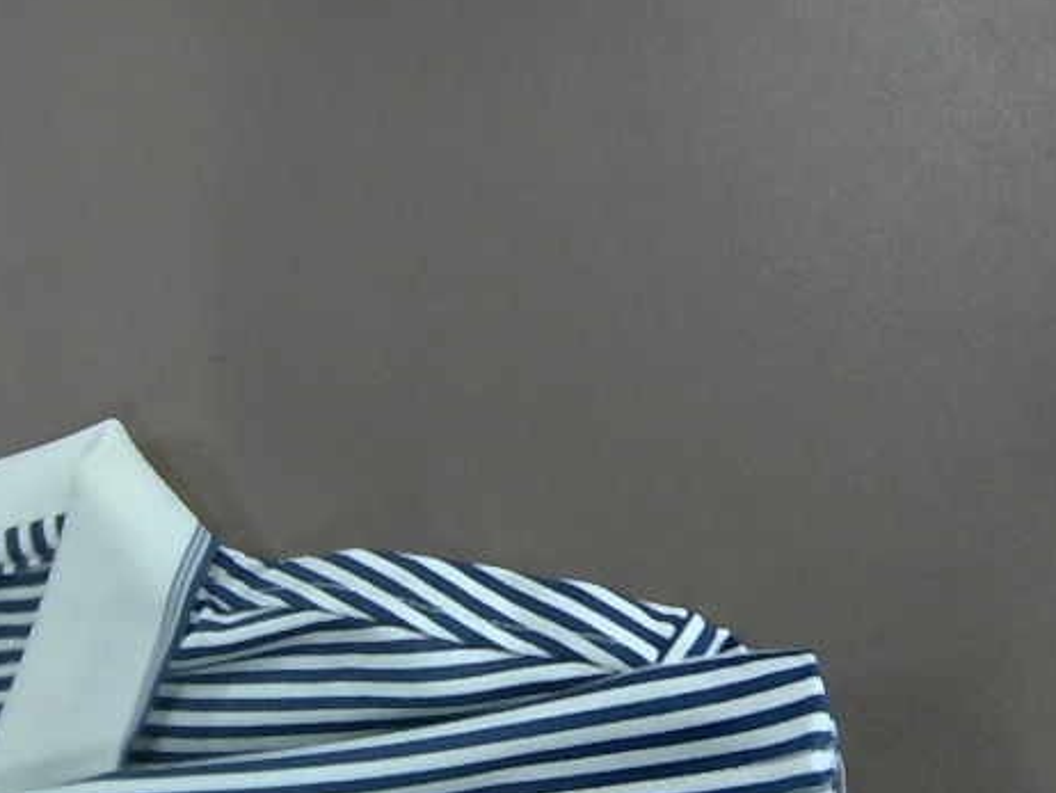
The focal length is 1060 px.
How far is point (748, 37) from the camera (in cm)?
25.8
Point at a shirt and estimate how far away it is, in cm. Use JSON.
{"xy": [110, 682], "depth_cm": 24.8}
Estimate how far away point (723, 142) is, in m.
0.25
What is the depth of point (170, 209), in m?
0.28
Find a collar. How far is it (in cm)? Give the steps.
Location: (136, 549)
Endpoints: (13, 455), (117, 767)
Size in pixels = √((117 - 13)² + (767 - 455)²) = 329 px
Physical size ≈ 8.2 cm
Depth = focal length × physical size / size in pixels = 1060 × 8.2 / 329 = 26.4 cm
